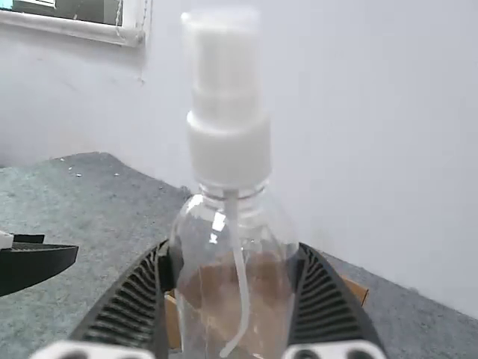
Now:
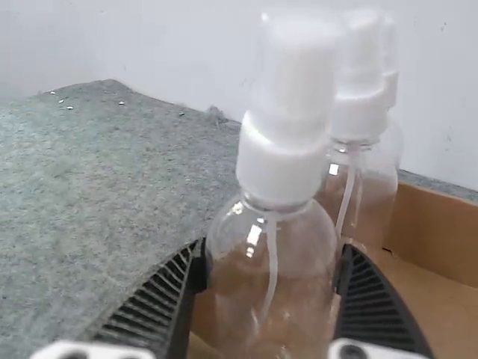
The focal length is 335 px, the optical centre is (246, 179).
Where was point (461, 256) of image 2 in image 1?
hidden
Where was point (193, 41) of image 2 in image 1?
[174, 142]
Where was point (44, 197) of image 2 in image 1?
[76, 241]
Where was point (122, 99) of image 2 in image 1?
[117, 171]
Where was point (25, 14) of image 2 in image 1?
[38, 90]
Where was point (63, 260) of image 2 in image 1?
[96, 278]
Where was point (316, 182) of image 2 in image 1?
moved
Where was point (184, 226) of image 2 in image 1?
hidden
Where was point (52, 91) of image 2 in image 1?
[61, 158]
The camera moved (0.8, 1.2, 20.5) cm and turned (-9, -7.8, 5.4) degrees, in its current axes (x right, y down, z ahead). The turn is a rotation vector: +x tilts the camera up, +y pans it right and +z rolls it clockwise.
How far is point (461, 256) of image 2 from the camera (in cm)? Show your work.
Match in image 1: hidden, so can't triangulate
Depth by eye ≈ 19.3 cm
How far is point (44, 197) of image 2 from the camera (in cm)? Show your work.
Match in image 1: (76, 241)
Lens distortion: small
With the camera's turn undone = (76, 241) rotated by (9, 7.8, -5.4) degrees = (136, 198)
Disparity in x = 136 − 44 = 92 px
Pixels from centre = 136 − 246 = -110 px
Depth = (focal length × move right − pixels from centre × move ahead) ÷ disparity = (335 × 0.8 − (-110) × 20.5) ÷ 92 = (268 − (-2255)) ÷ 92 = 2523 ÷ 92 = 27.4 cm
